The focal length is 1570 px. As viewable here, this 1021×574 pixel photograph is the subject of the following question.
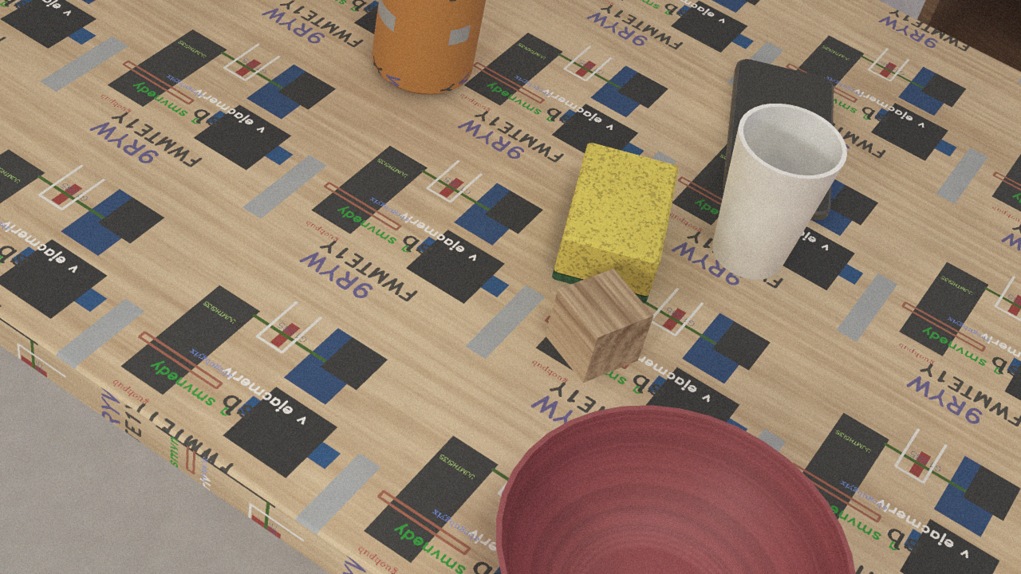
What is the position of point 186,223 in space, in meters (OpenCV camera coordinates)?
(-0.201, -0.039, 0.969)

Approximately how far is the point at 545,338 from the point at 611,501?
133 mm

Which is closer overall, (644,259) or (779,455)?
(779,455)

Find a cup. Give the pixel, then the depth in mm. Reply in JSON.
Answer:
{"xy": [770, 194], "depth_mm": 957}

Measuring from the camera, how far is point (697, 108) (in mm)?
1133

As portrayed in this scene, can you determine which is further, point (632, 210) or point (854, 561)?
point (632, 210)

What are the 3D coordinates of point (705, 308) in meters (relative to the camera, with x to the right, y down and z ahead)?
(0.124, 0.014, 0.995)

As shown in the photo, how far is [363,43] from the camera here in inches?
44.06

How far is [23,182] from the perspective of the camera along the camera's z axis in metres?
0.970

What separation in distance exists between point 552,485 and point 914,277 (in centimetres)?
34.5

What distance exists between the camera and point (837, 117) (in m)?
1.154

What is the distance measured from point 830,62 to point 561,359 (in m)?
0.396

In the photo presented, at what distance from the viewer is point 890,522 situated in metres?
0.903

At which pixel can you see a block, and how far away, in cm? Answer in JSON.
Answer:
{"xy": [598, 325], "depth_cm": 91.2}

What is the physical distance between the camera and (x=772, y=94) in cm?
114.6

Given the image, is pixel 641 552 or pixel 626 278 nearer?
pixel 641 552

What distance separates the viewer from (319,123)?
3.454 ft

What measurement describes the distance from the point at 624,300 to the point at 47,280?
1.116 feet

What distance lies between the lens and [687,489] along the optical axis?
866 mm
